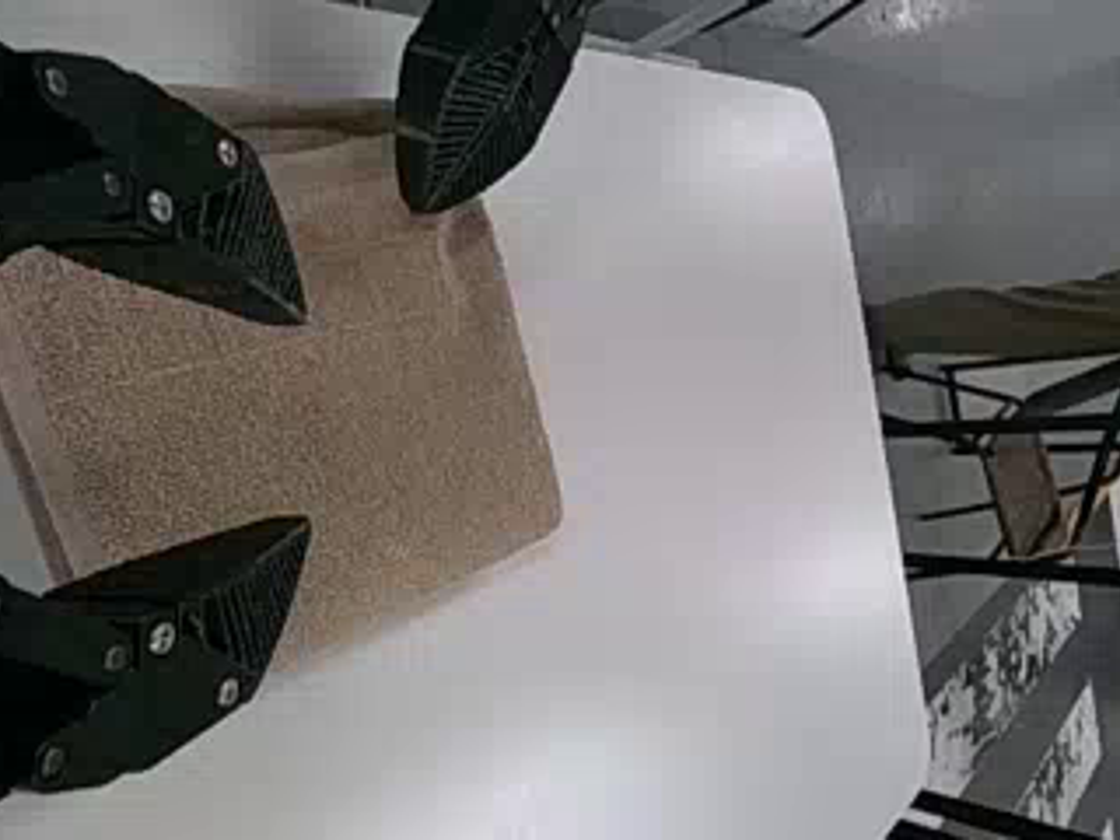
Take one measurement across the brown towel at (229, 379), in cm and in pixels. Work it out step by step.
Real size: about 18.3 cm
Opposite edges: (14, 461), (502, 277)
Size in the image = sqrt((502 - 14)^2 + (461 - 277)^2) = 522 px
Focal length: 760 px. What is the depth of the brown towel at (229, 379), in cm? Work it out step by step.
Distance from the camera = focal length * real size / size in the image = 760 * 18.3 / 522 = 26.6 cm
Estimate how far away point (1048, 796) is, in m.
3.231
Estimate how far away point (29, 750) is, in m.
0.110
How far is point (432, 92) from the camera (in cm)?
25.2
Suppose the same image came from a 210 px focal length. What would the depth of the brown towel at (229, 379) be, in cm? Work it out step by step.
Distance from the camera = focal length * real size / size in the image = 210 * 18.3 / 522 = 7.4 cm
